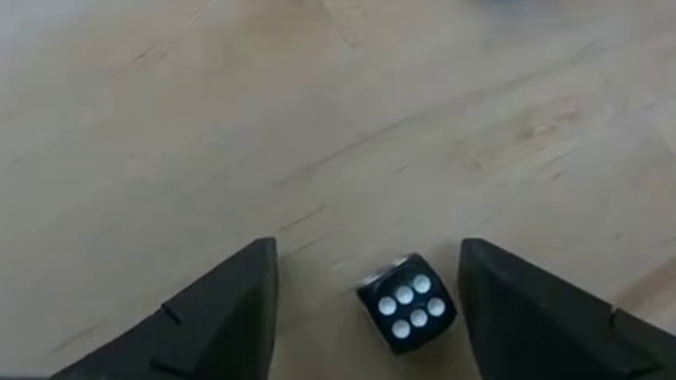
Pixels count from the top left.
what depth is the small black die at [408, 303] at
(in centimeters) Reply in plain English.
It's about 9.8 cm away.
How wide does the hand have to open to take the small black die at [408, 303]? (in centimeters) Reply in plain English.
1.4 cm
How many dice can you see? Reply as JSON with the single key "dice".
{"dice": 1}
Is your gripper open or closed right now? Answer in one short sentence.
My gripper is open.
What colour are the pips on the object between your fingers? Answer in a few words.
They are white.
